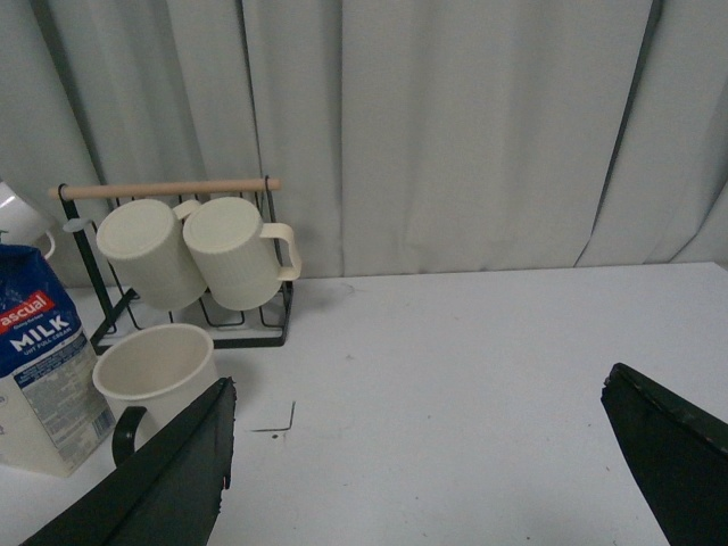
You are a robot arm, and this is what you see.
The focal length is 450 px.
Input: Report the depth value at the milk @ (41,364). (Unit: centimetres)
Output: I'd say 33.8 cm.
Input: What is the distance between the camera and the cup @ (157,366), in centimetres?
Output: It's roughly 42.2 cm from the lens.
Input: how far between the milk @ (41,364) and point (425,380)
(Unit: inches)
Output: It's about 13.3 in.
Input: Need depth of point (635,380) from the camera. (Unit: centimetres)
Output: That's 8.9 cm.
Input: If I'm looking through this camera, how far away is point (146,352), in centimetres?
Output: That's 40.9 cm.
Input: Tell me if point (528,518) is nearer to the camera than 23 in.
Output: Yes
